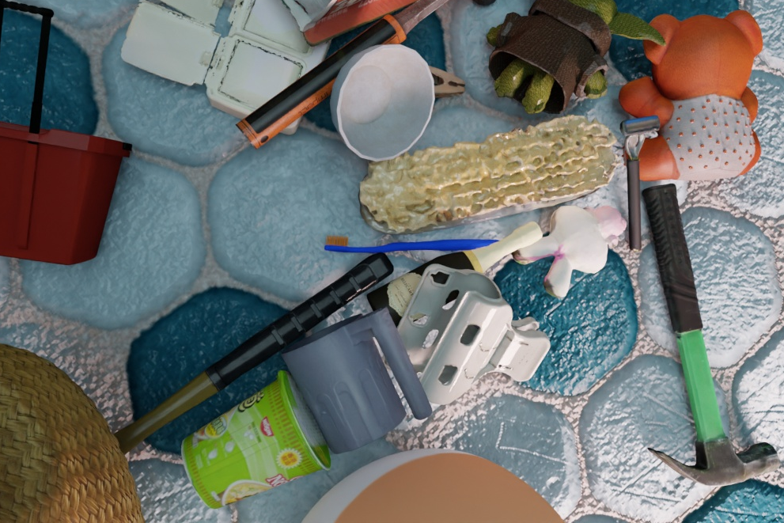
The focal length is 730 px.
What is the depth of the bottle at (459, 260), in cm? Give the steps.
Opposite edges: (388, 309), (533, 221)
Physical span across the line of sight ≈ 16.7 cm
Apparent span = sqrt((533 - 388)^2 + (309 - 221)^2) = 170 px
Distance = focal length * physical span / apparent span = 730 * 16.7 / 170 = 71.7 cm
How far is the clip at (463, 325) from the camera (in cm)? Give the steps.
Opposite edges: (400, 336), (547, 337)
Physical span across the line of sight ≈ 13.9 cm
Apparent span = sqrt((547 - 400)^2 + (337 - 336)^2) = 147 px
Distance = focal length * physical span / apparent span = 730 * 13.9 / 147 = 69.0 cm
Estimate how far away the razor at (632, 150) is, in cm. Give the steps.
Opposite edges: (640, 117), (640, 249)
Physical span across the line of sight ≈ 13.6 cm
Apparent span = 249 - 117 = 132 px
Distance = focal length * physical span / apparent span = 730 * 13.6 / 132 = 75.2 cm
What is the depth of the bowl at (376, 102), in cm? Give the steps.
Opposite edges: (380, 44), (380, 161)
Physical span across the line of sight ≈ 10.7 cm
Apparent span = 161 - 44 = 117 px
Distance = focal length * physical span / apparent span = 730 * 10.7 / 117 = 66.8 cm
